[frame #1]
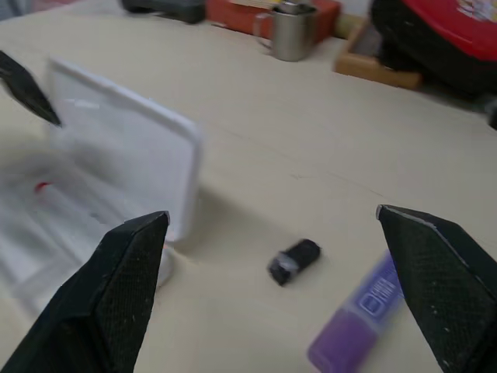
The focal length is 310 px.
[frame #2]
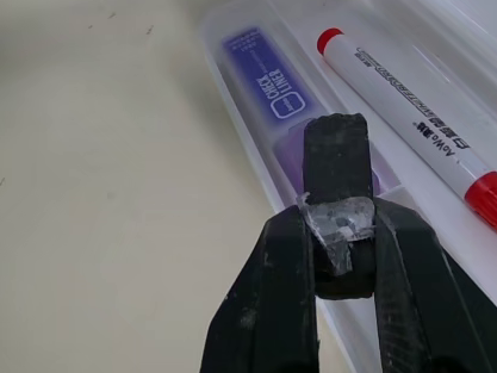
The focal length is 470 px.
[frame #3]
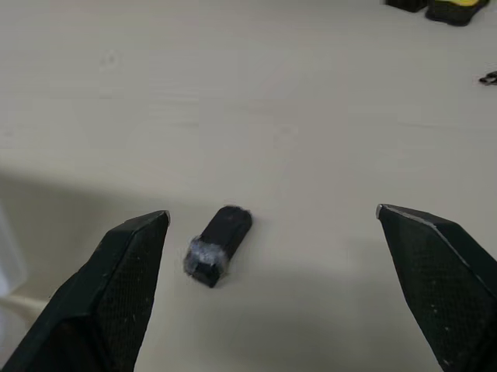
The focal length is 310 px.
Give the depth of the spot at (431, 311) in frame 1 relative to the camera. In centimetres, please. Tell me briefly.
About 7.3 cm from the camera.

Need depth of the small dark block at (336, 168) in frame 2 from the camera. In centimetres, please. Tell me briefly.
Roughly 9.9 cm.

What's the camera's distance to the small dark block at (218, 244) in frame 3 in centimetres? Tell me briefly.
Its depth is about 14.4 cm.

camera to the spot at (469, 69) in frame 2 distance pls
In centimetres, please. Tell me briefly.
I'd estimate 17.5 cm.

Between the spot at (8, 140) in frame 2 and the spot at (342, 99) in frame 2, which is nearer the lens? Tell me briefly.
That would be the spot at (342, 99) in frame 2.

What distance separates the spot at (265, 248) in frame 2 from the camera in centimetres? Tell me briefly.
It's about 8.0 cm away.

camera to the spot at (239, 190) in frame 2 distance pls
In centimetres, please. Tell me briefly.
18.5 cm, roughly.

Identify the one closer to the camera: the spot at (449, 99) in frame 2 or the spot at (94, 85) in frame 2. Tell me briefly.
Pretty sure it's the spot at (449, 99) in frame 2.

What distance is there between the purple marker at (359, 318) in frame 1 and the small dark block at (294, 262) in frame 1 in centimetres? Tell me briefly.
Straight line: 5.4 cm.

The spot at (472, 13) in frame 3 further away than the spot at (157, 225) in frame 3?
yes

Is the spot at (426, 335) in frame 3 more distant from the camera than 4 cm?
yes

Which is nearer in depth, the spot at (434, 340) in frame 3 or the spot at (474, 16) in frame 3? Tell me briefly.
The spot at (434, 340) in frame 3 is nearer the lens.

